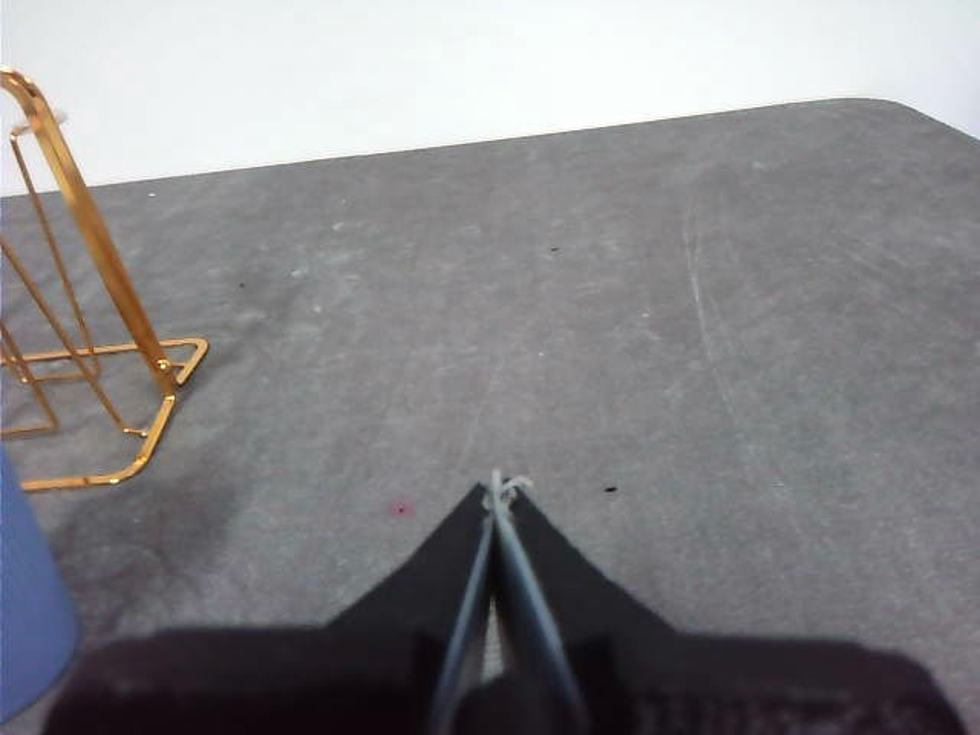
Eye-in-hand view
Depth-wise, along the approach, the gold cup rack located at column 172, row 374 lies in front of the fingers by 23.8 centimetres.
The sideways correction needed to align the end effector with the gold cup rack located at column 172, row 374 is 18.0 centimetres to the left.
